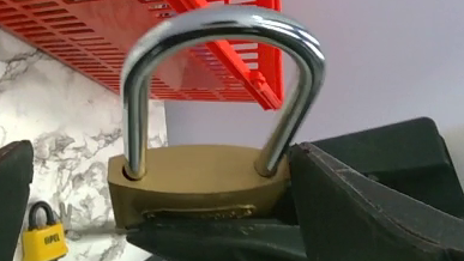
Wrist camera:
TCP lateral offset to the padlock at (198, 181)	1.2 centimeters right.
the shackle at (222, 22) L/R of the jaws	Right.
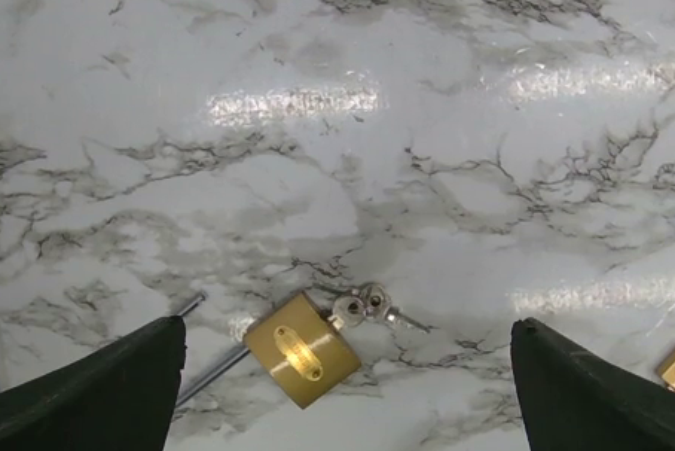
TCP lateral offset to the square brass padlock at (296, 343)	3.6 centimeters left.
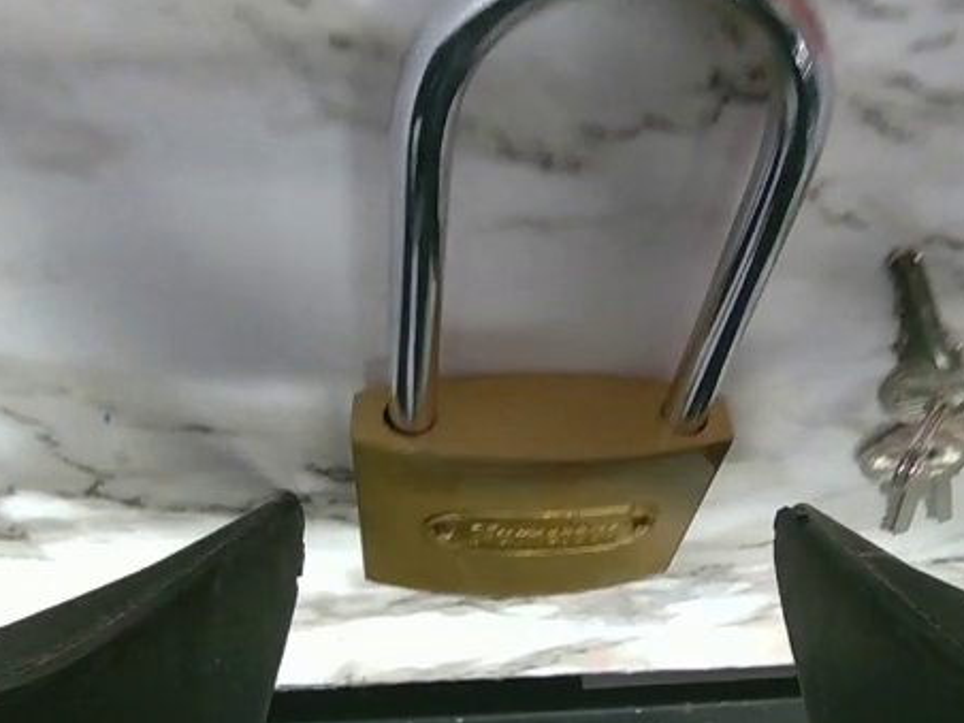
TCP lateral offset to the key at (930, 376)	6.7 centimeters right.
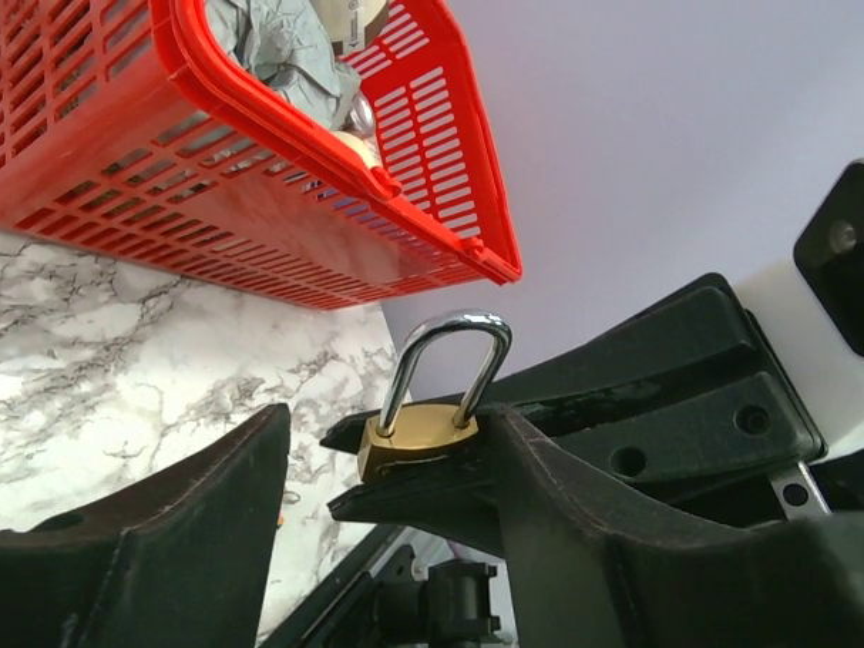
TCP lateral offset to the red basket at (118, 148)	14.3 centimeters left.
